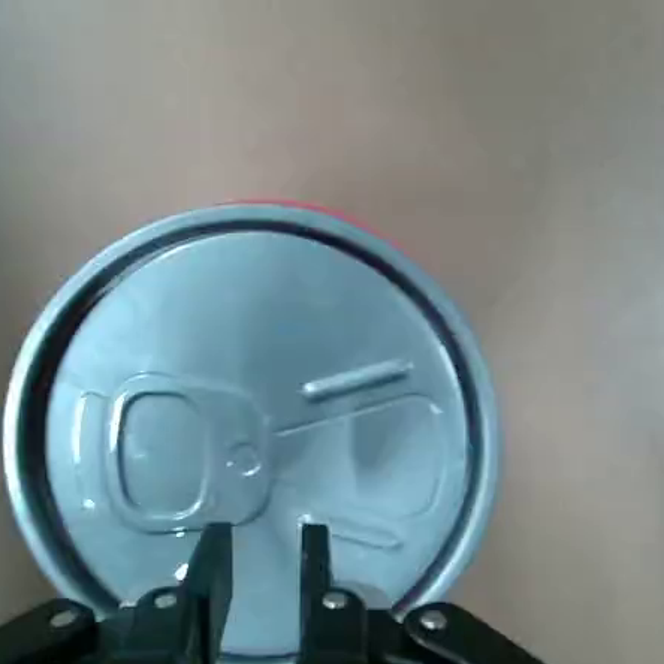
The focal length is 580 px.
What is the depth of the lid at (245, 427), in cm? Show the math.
Real size ~ 16.3 cm
Edges: (37, 321), (475, 545)
Size in the image = sqrt((475 - 37)**2 + (545 - 321)**2) = 492 px
Depth = focal length * real size / size in the image = 580 * 16.3 / 492 = 19.2 cm
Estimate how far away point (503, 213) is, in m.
0.385
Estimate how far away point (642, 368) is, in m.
0.395
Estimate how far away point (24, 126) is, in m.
0.383
